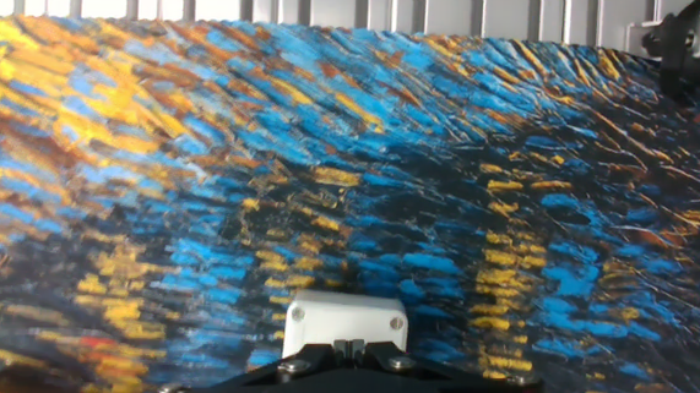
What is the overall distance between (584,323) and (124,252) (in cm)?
32.7

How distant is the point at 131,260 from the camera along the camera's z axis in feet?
1.295

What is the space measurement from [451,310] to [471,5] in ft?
0.701

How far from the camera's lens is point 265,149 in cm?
39.0

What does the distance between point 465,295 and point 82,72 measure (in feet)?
1.016

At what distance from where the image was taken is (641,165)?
383 millimetres

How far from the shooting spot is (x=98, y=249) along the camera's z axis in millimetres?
395

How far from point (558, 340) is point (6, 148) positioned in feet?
1.346

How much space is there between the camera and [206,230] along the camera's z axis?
0.393 metres

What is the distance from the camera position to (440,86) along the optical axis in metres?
0.384

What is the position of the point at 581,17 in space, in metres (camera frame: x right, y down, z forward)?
(0.160, -0.124, 0.383)

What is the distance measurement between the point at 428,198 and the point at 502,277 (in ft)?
0.248

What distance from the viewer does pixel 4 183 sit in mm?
395

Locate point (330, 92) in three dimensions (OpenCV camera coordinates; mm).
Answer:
(-14, -73, 387)

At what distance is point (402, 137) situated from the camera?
38.7 centimetres

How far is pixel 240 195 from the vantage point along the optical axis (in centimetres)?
39.1

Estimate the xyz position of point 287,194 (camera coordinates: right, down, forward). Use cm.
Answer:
(-4.4, -0.2, 39.0)

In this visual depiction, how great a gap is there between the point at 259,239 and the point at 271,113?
8.9cm
